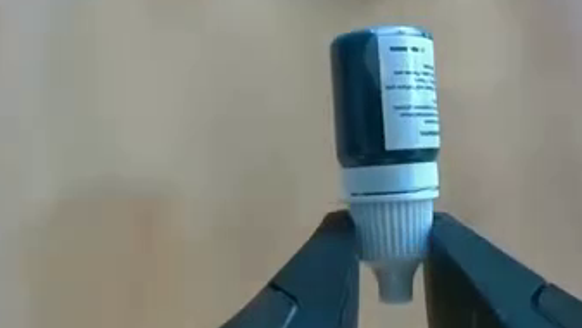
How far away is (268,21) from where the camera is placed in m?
0.196

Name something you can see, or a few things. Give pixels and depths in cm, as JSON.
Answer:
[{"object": "dark bottle", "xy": [382, 99], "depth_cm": 9.4}]

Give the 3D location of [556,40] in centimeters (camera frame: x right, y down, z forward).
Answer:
(10.0, -4.7, 20.3)

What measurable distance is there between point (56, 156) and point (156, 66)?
0.139ft

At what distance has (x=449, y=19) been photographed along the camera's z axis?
0.201 m

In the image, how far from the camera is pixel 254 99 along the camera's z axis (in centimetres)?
19.3

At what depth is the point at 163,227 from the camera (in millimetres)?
186

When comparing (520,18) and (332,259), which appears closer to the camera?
(332,259)

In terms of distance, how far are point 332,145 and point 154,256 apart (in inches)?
2.67

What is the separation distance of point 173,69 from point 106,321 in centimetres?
8.3

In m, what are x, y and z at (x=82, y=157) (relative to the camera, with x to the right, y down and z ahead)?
(-0.066, -0.002, 0.187)

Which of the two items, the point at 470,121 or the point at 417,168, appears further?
the point at 470,121

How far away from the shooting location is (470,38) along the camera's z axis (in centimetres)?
20.0

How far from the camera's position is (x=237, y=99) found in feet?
0.632

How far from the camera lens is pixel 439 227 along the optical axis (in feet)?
0.318

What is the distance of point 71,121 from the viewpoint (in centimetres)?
18.8

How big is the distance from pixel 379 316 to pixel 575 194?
85mm
